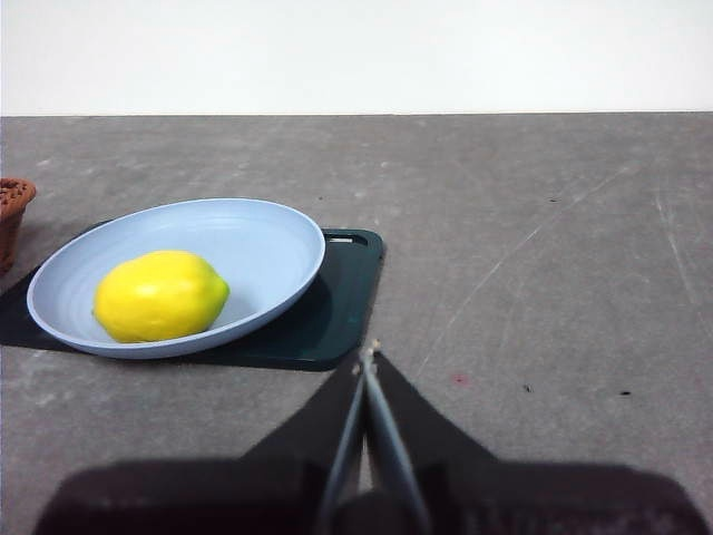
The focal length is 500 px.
The point at 539,169 sits 21.2 in from the camera.
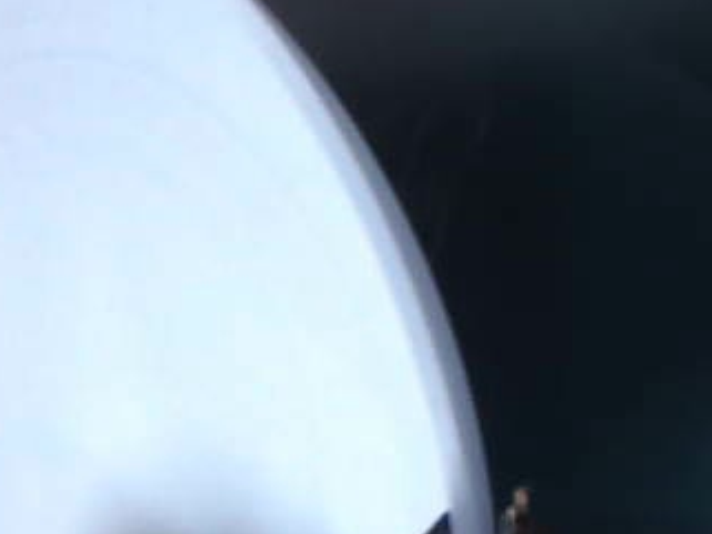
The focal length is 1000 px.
The point at 564,515 sits 8.3 in from the camera.
